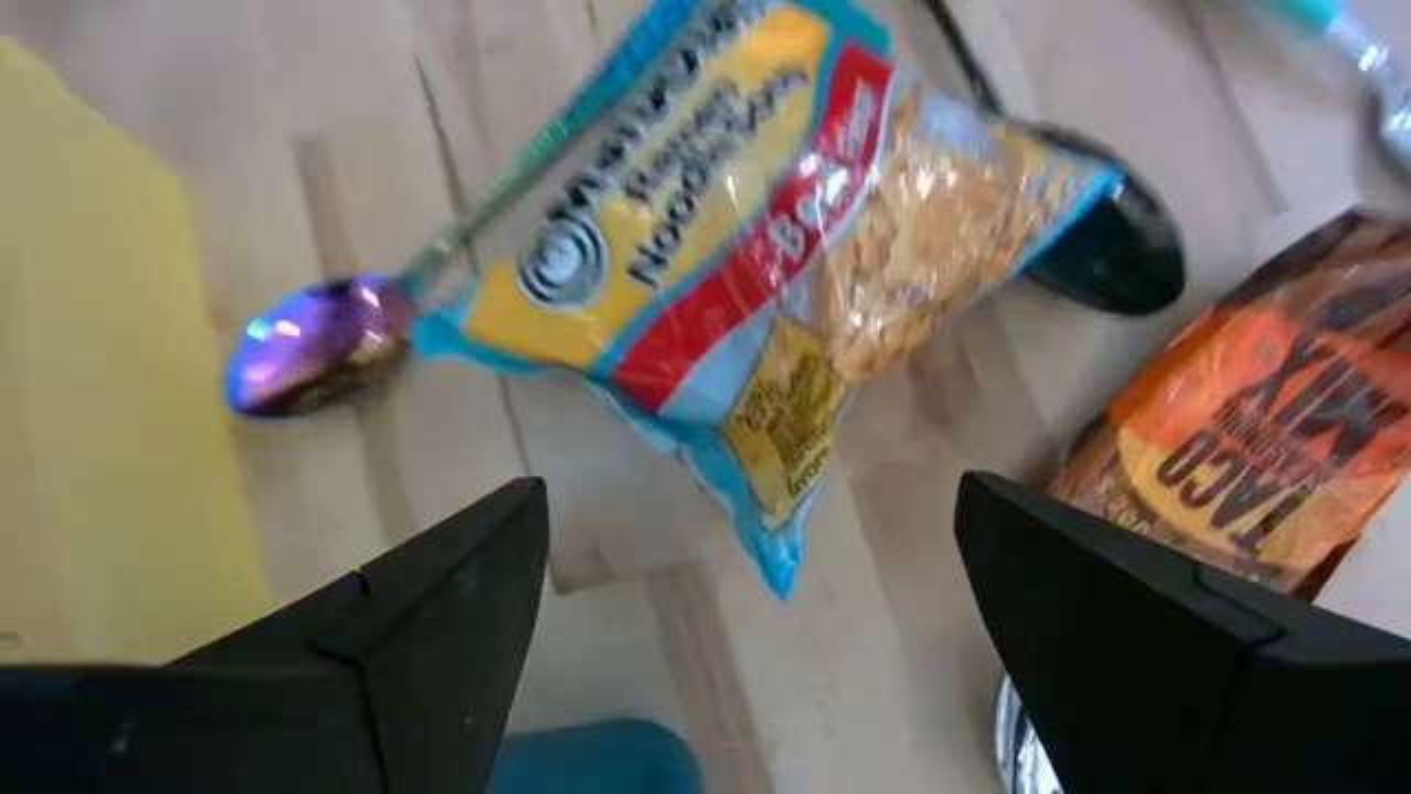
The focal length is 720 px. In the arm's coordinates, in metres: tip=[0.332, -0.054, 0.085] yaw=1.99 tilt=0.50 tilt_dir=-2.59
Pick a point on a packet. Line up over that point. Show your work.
Packet: at (796, 206)
Spot straight below the gripper: (767, 509)
Error right in the picture ≈ 0.007 m
Error up in the picture ≈ 0.065 m
Picture right, in the arm's axes = (cos(yaw), sin(yaw)) = (cos(1.99), sin(1.99)) = (-0.407, 0.913)
Picture up, in the arm's axes = (-sin(yaw), cos(yaw)) = (-0.913, -0.407)
Move = error right × picture right + error up × picture up = 0.007 × (-0.407, 0.913) + 0.065 × (-0.913, -0.407) = (-0.062, -0.020) m
New position = tip + move = (0.332, -0.054) + (-0.062, -0.020) = (0.270, -0.074) m
Length of the move = √((-0.062)² + (-0.020)²) = 0.065 m
Lined up to begin with (within 0.02 m)? 0.065 ≥ 0.02, so no
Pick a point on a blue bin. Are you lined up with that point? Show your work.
Blue bin: at (625, 757)
Spot straight below the gripper: (767, 509)
Error right in the picture ≈ -0.037 m
Error up in the picture ≈ -0.065 m
Picture right, in the arm's axes = (cos(yaw), sin(yaw)) = (cos(1.99), sin(1.99)) = (-0.407, 0.913)
Picture up, in the arm's axes = (-sin(yaw), cos(yaw)) = (-0.913, -0.407)
Move = error right × picture right + error up × picture up = -0.037 × (-0.407, 0.913) + (-0.065) × (-0.913, -0.407) = (0.074, -0.007) m
New position = tip + move = (0.332, -0.054) + (0.074, -0.007) = (0.406, -0.061) m
Length of the move = √(0.074² + (-0.007)²) = 0.074 m
Lined up (within 0.02 m)? 0.074 ≥ 0.02, so no
